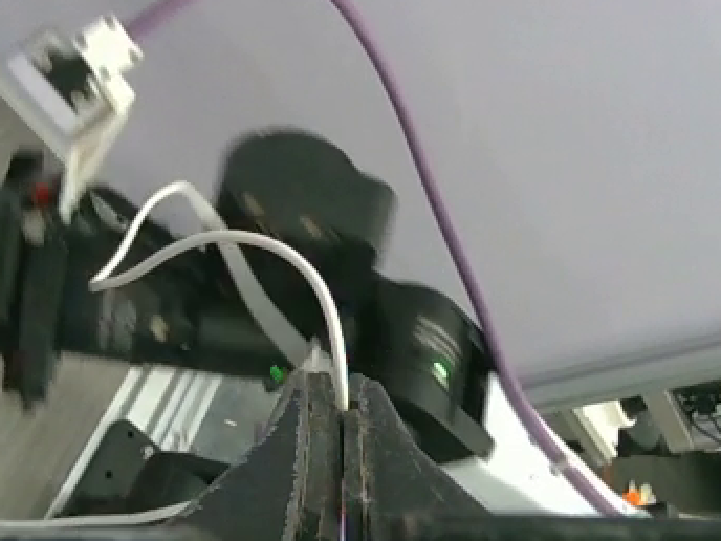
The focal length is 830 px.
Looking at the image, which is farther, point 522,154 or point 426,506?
point 522,154

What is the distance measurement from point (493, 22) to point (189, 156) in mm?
295

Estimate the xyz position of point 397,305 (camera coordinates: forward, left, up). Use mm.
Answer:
(370, -16, -16)

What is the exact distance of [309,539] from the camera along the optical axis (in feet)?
0.246

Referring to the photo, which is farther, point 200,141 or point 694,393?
point 694,393

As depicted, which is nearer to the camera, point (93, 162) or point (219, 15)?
point (93, 162)

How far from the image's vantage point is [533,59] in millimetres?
606

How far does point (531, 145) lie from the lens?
653 millimetres

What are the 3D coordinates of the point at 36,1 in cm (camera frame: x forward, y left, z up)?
(67.0, 26.4, 21.9)

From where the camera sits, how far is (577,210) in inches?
26.88

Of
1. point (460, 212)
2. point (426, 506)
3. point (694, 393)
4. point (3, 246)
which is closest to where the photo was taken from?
point (426, 506)

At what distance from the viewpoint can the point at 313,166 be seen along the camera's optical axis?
317mm

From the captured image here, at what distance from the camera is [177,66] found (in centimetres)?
67.8

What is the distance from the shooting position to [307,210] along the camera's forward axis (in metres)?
0.303

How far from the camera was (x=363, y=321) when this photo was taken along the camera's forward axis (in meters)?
0.365

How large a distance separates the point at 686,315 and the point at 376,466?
692mm

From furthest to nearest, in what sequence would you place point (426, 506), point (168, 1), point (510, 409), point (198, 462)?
point (168, 1)
point (198, 462)
point (510, 409)
point (426, 506)

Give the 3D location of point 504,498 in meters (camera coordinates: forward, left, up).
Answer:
(0.385, -0.068, -0.107)

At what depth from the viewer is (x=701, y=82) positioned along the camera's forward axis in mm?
588

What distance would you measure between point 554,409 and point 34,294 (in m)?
0.589

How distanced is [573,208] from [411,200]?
0.445ft

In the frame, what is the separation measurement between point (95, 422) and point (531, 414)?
0.396 metres

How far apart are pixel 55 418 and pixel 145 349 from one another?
1.079ft
